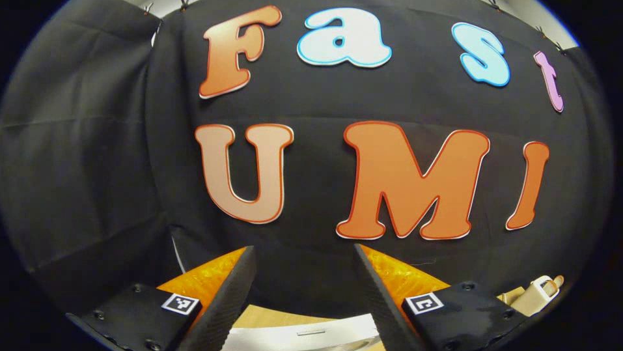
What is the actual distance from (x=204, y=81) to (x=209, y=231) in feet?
1.89

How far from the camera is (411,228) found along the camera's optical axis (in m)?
0.45

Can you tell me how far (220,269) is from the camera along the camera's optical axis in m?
0.11

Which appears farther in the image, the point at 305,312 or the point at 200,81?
the point at 305,312

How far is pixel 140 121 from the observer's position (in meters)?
0.54

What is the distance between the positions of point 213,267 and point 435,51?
61.5cm

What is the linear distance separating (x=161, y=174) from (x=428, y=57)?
0.92 metres

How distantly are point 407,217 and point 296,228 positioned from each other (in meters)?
0.28

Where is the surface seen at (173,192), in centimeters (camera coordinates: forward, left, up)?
(61.7, 48.3, -7.7)

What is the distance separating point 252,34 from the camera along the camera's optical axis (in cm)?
45.7

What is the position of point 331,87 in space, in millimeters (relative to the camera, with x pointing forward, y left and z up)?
(441, -49, 229)

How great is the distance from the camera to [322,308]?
56.1 cm

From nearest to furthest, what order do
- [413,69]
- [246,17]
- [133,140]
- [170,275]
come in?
[413,69], [246,17], [133,140], [170,275]

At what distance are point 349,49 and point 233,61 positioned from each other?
1.075 feet

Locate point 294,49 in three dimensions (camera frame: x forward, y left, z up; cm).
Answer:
(44.3, 4.0, 36.5)

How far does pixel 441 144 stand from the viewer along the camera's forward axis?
403 mm

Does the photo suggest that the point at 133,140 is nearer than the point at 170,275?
Yes

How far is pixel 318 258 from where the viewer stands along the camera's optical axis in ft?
1.72

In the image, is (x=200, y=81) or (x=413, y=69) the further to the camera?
(x=200, y=81)

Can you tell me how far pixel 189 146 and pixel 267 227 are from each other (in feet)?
1.28

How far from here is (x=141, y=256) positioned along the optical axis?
480 mm

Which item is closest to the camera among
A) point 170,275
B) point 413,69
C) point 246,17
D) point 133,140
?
point 413,69

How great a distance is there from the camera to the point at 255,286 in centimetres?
61.7
